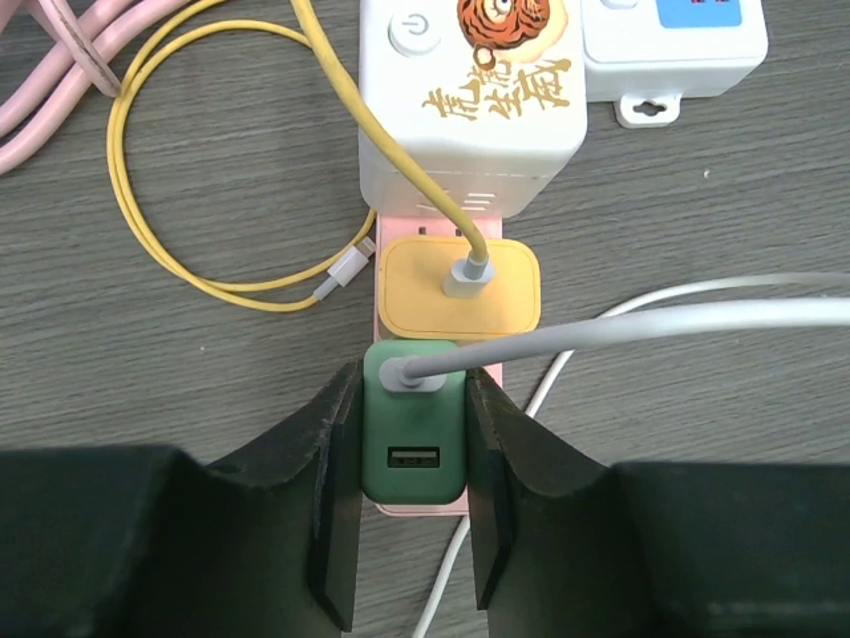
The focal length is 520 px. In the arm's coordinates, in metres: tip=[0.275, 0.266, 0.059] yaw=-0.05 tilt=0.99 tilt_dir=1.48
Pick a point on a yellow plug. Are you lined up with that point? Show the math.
Yellow plug: at (415, 306)
Going straight down, the gripper lands at: (417, 381)
Error right in the picture ≈ -0.002 m
Error up in the picture ≈ 0.019 m
Picture right, in the arm's axes = (cos(yaw), sin(yaw)) = (cos(-0.05), sin(-0.05)) = (0.999, -0.050)
Picture up, in the arm's axes = (-sin(yaw), cos(yaw)) = (0.050, 0.999)
Move = error right × picture right + error up × picture up = -0.002 × (0.999, -0.050) + 0.019 × (0.050, 0.999) = (-0.001, 0.019) m
New position = tip + move = (0.275, 0.266) + (-0.001, 0.019) = (0.274, 0.285) m
Length of the move = √((-0.001)² + 0.019²) = 0.019 m
Lined up (within 0.02 m)? 0.019 < 0.02, so yes
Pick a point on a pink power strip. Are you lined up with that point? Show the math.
Pink power strip: at (391, 226)
Going straight down, the gripper lands at: (417, 381)
Error right in the picture ≈ -0.008 m
Error up in the picture ≈ 0.052 m
Picture right, in the arm's axes = (cos(yaw), sin(yaw)) = (cos(-0.05), sin(-0.05)) = (0.999, -0.050)
Picture up, in the arm's axes = (-sin(yaw), cos(yaw)) = (0.050, 0.999)
Move = error right × picture right + error up × picture up = -0.008 × (0.999, -0.050) + 0.052 × (0.050, 0.999) = (-0.005, 0.052) m
New position = tip + move = (0.275, 0.266) + (-0.005, 0.052) = (0.270, 0.318) m
Length of the move = √((-0.005)² + 0.052²) = 0.052 m
Lined up (within 0.02 m)? 0.052 ≥ 0.02, so no
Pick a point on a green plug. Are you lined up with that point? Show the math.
Green plug: at (415, 441)
Going straight down, the gripper lands at: (417, 381)
Error right in the picture ≈ -0.001 m
Error up in the picture ≈ -0.014 m
Picture right, in the arm's axes = (cos(yaw), sin(yaw)) = (cos(-0.05), sin(-0.05)) = (0.999, -0.050)
Picture up, in the arm's axes = (-sin(yaw), cos(yaw)) = (0.050, 0.999)
Move = error right × picture right + error up × picture up = -0.001 × (0.999, -0.050) + (-0.014) × (0.050, 0.999) = (-0.002, -0.014) m
New position = tip + move = (0.275, 0.266) + (-0.002, -0.014) = (0.273, 0.252) m
Length of the move = √((-0.002)² + (-0.014)²) = 0.014 m
Lined up (within 0.02 m)? 0.014 < 0.02, so yes
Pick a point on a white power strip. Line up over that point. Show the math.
White power strip: at (654, 52)
Going straight down, the gripper lands at: (417, 381)
Error right in the picture ≈ 0.088 m
Error up in the picture ≈ 0.123 m
Picture right, in the arm's axes = (cos(yaw), sin(yaw)) = (cos(-0.05), sin(-0.05)) = (0.999, -0.050)
Picture up, in the arm's axes = (-sin(yaw), cos(yaw)) = (0.050, 0.999)
Move = error right × picture right + error up × picture up = 0.088 × (0.999, -0.050) + 0.123 × (0.050, 0.999) = (0.094, 0.118) m
New position = tip + move = (0.275, 0.266) + (0.094, 0.118) = (0.369, 0.384) m
Length of the move = √(0.094² + 0.118²) = 0.151 m
Lined up already (within 0.02 m)? 0.151 ≥ 0.02, so no
